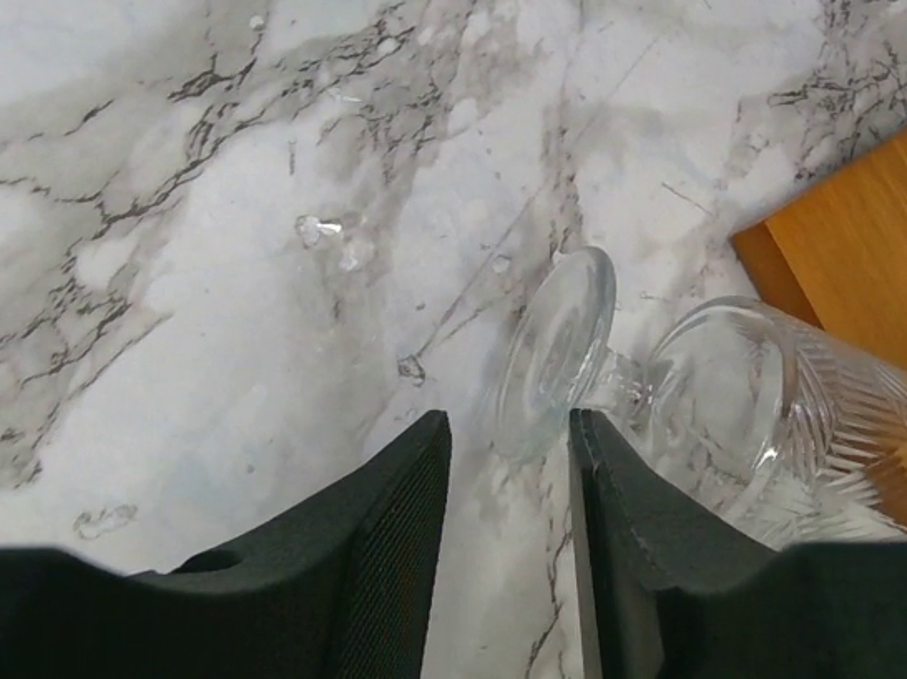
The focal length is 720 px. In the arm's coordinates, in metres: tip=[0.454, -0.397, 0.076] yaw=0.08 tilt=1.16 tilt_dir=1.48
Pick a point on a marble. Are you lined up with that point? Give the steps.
Marble: pixel (142, 102)
Spot straight below the gripper: (444, 449)
Offset right in the image: about -0.084 m
Offset up in the image: about 0.084 m
Image right, in the arm's axes = (cos(yaw), sin(yaw)) = (cos(0.08), sin(0.08)) = (0.997, 0.080)
Image up, in the arm's axes = (-sin(yaw), cos(yaw)) = (-0.080, 0.997)
Move = offset right * image right + offset up * image up = -0.084 * (0.997, 0.080) + 0.084 * (-0.080, 0.997) = (-0.090, 0.077) m
New position = tip + move = (0.454, -0.397) + (-0.090, 0.077) = (0.364, -0.320) m
Length of the move = sqrt((-0.090)^2 + 0.077^2) = 0.118 m
Lined up (within 0.02 m)? 0.118 >= 0.02, so no
